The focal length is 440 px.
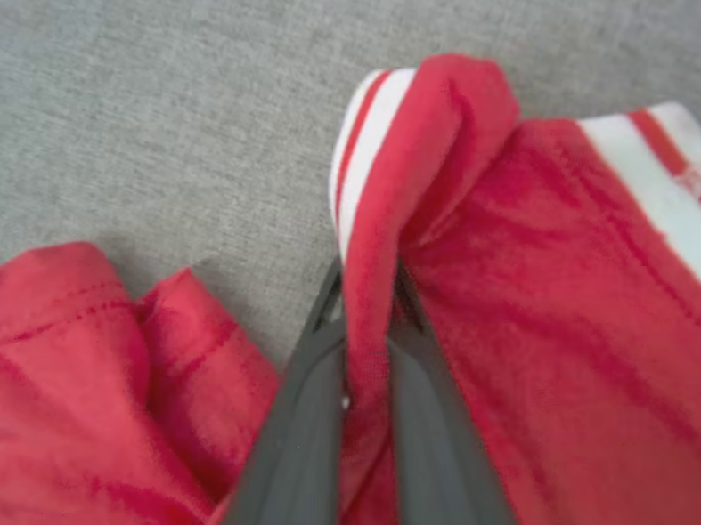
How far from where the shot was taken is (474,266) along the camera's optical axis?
0.093m

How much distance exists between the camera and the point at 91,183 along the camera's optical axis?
4.25 inches

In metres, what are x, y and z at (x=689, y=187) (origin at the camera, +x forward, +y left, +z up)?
(0.084, -0.068, 0.015)

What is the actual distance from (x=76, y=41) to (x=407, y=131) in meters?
0.090

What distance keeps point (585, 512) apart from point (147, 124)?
13.3 centimetres

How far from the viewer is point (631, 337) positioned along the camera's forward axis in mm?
89

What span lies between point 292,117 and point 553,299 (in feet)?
0.229

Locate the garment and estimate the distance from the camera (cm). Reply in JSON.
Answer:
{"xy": [574, 297], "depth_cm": 8.9}

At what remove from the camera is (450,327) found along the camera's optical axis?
9.4cm

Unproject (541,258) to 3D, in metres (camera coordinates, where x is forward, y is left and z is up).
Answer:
(0.090, -0.040, 0.001)

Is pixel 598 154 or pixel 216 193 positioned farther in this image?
pixel 216 193

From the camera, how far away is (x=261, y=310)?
104mm

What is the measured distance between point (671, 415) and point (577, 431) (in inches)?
0.76

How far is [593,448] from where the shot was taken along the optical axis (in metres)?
0.093

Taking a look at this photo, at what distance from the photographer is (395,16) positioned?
9.4cm

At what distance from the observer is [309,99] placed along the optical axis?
3.87 inches
